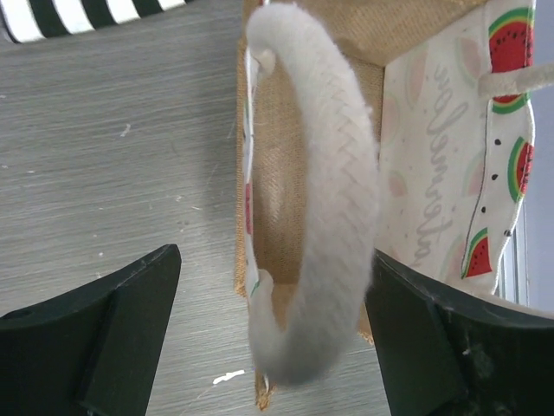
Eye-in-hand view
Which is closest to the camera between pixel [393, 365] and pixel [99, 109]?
pixel [393, 365]
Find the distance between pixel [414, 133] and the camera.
25.4 centimetres
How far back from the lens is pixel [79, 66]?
27.9 centimetres
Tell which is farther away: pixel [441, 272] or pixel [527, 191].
pixel [527, 191]
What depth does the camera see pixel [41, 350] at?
6.1 centimetres
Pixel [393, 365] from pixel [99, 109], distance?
29.0 centimetres
